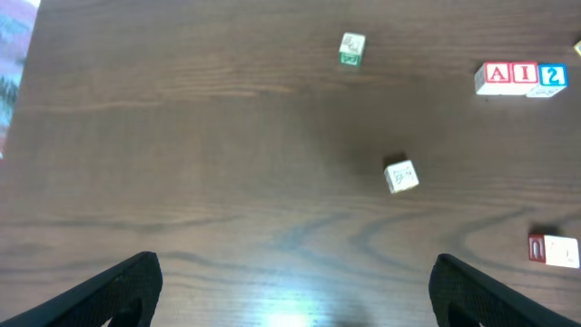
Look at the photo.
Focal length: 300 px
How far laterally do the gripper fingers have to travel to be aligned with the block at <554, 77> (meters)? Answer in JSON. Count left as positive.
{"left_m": -0.317}

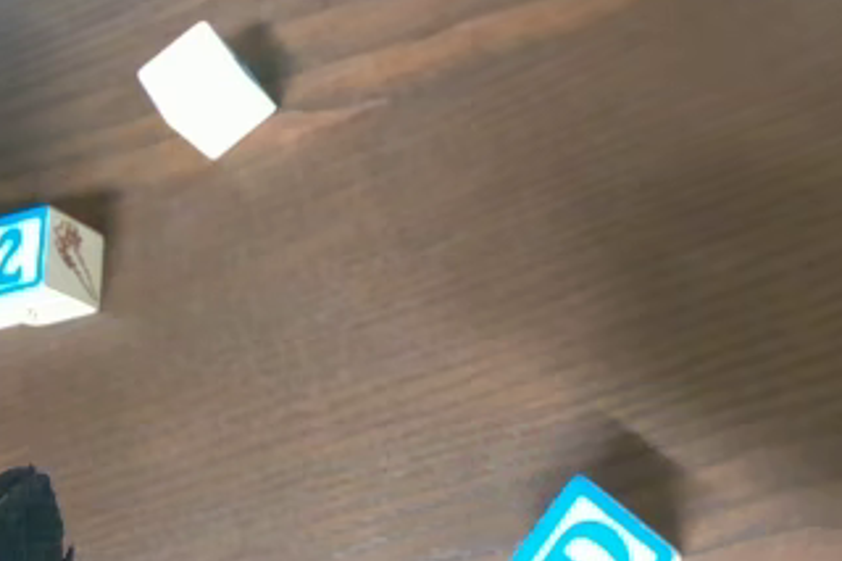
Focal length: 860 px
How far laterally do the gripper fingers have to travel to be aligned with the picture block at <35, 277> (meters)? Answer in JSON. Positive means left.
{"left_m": 0.139}

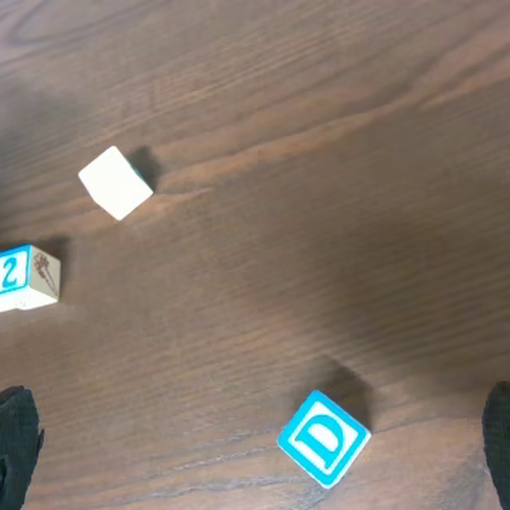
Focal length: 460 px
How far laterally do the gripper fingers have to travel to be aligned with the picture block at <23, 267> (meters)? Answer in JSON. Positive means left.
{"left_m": 0.142}

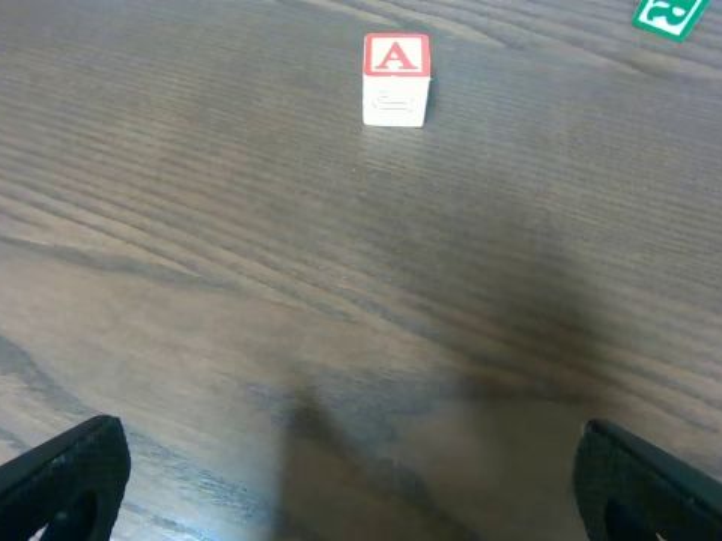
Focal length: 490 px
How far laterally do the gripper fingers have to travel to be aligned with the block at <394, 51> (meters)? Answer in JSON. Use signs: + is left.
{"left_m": -0.023}

